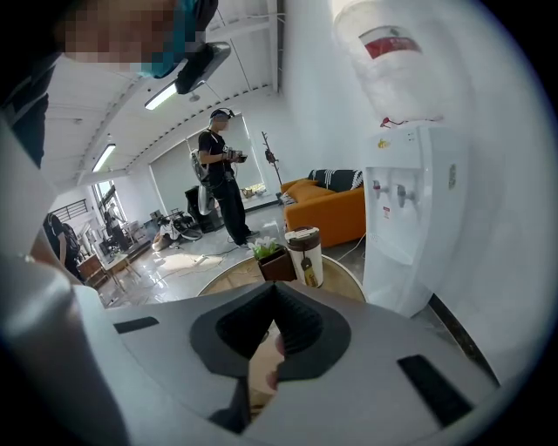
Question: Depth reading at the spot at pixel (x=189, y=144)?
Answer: About 3.03 metres.

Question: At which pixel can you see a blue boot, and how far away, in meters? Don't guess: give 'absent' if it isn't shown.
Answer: absent

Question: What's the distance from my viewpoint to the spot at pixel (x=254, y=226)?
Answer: About 2.43 metres.

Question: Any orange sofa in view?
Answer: Yes.

